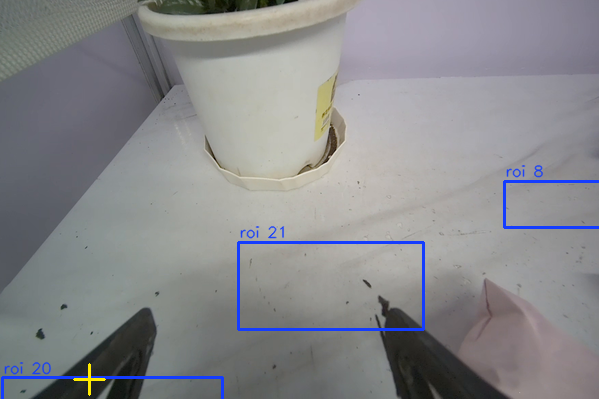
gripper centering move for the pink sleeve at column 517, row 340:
Right: 11.3 cm / down: 1.7 cm.
